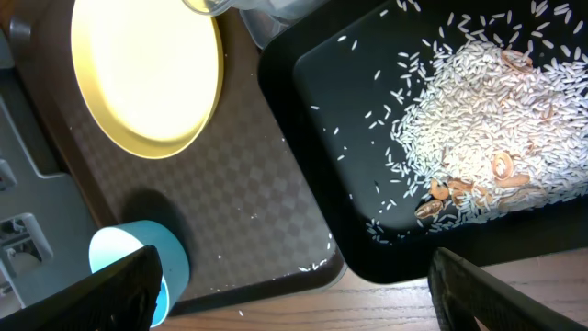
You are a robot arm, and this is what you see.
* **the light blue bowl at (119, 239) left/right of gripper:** Left
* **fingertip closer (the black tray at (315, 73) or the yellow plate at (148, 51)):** The black tray
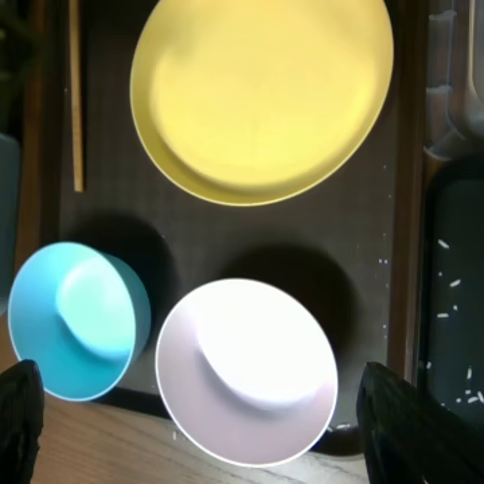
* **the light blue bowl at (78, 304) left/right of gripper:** Left
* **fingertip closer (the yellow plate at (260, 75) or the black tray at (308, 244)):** The black tray
